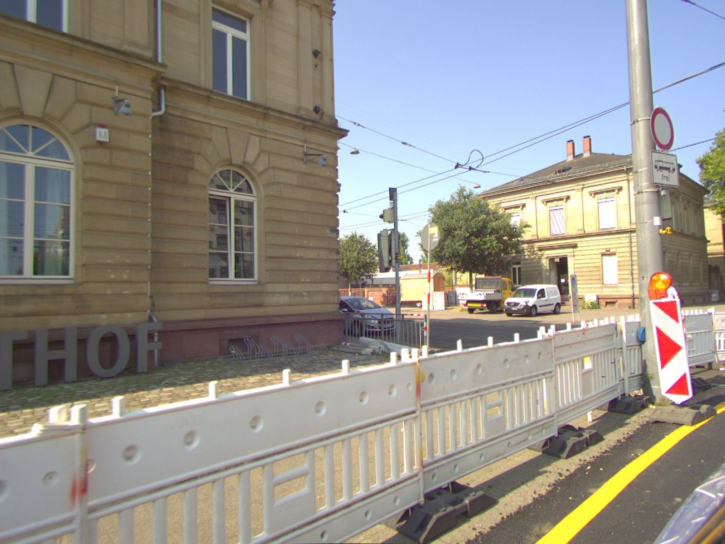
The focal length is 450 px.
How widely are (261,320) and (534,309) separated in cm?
1984

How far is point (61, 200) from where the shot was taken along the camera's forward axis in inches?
329

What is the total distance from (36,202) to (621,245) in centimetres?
3427

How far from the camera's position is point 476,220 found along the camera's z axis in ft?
105

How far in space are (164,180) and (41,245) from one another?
8.49 ft

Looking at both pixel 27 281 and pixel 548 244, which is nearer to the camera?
pixel 27 281

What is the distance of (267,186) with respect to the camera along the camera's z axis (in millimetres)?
11150

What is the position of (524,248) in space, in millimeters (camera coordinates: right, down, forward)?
(11918, -1674, 33568)

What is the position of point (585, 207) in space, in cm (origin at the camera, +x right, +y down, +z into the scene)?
(1667, -465, 3407)

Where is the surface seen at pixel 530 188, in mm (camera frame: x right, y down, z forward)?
(13719, -6567, 37188)

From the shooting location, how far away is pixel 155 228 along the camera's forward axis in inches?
365

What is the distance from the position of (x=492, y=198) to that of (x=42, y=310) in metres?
37.0

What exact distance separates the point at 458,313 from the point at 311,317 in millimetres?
20921

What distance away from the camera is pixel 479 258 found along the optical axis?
33141mm

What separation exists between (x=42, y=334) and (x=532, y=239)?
3545cm

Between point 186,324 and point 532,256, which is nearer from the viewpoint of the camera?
point 186,324

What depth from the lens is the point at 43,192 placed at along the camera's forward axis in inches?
314

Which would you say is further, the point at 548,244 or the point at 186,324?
the point at 548,244

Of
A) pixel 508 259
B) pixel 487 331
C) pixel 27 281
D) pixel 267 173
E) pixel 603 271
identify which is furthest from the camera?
pixel 508 259

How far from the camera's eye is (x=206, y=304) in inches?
391

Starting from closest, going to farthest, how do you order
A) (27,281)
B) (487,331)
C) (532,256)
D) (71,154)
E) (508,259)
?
(27,281) < (71,154) < (487,331) < (508,259) < (532,256)

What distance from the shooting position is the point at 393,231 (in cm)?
1415

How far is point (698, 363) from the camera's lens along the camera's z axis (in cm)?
823
